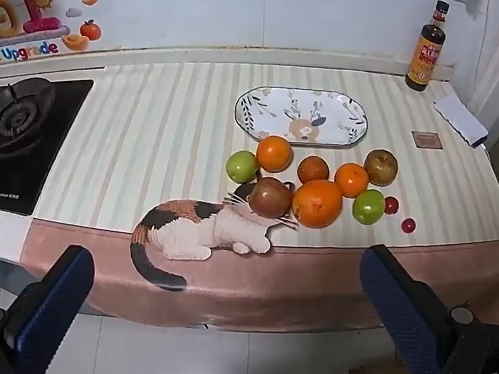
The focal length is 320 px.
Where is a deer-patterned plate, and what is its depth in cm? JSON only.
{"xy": [304, 116], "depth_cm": 66.2}
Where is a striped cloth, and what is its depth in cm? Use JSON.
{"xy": [155, 133], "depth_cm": 65.8}
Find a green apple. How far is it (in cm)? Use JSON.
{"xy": [368, 207], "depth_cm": 48.6}
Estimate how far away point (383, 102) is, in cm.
69.5
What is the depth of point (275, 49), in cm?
75.7
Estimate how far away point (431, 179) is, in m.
0.555
